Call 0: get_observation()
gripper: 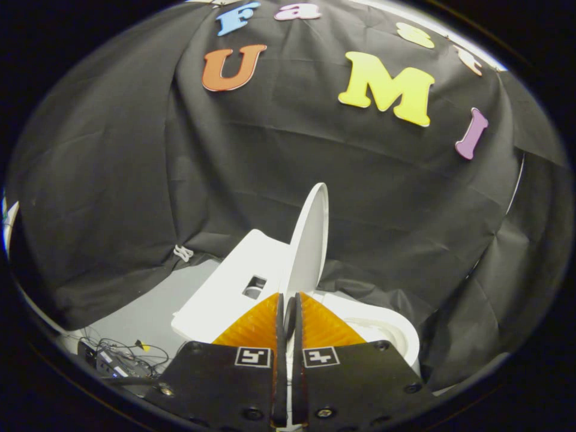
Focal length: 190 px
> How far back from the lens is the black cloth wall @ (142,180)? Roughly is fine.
31 inches
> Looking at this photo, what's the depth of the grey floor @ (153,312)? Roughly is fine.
28 inches
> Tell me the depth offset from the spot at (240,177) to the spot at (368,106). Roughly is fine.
-15 inches
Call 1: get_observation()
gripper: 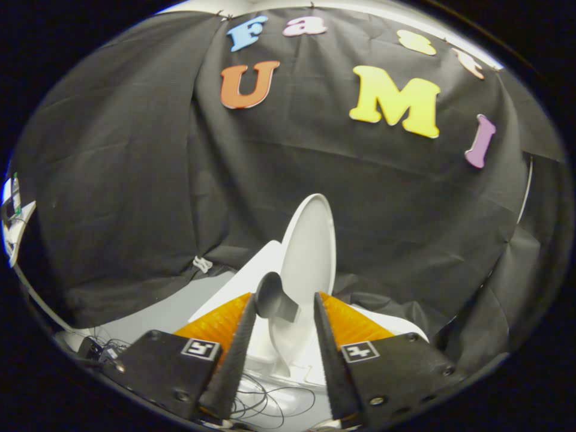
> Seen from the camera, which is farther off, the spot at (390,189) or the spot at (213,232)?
the spot at (213,232)
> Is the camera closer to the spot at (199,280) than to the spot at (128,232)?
no
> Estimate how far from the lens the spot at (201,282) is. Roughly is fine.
43 inches
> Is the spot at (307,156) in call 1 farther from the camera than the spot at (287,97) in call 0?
yes
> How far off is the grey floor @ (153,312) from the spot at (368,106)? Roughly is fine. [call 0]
60 inches
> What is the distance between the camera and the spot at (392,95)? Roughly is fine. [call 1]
22 inches
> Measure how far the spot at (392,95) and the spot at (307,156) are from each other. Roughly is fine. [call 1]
21 inches
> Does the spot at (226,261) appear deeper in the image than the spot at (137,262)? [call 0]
no
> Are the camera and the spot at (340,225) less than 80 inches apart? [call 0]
yes
